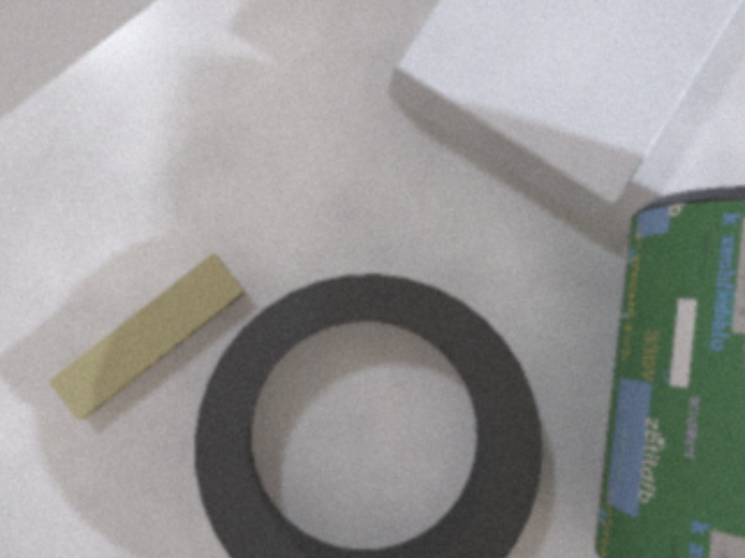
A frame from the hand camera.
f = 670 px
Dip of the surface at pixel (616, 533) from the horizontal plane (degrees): 85
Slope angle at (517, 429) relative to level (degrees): 0
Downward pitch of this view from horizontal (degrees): 84
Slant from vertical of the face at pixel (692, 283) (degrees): 32
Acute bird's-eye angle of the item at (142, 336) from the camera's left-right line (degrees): 39
